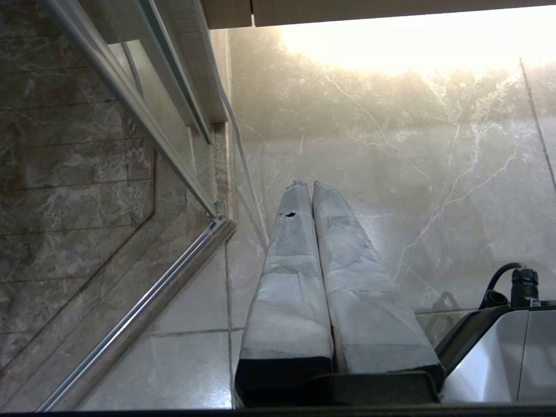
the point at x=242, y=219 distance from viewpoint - 24.8 inches
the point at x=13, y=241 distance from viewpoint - 23.0 inches
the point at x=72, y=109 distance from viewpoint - 26.1 inches
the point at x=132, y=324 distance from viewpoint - 21.1 inches
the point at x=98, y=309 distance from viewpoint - 21.4 inches
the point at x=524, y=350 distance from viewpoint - 13.8 inches
